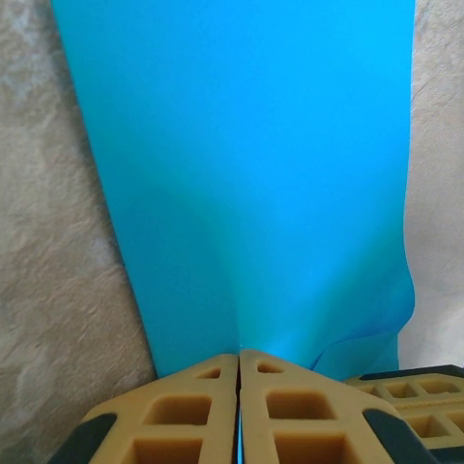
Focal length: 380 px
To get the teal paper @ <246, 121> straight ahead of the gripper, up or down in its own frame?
up
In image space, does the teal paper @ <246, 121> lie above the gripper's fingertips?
yes
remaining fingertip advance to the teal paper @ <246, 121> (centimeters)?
1.0 cm
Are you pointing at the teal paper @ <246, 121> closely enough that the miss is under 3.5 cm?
no
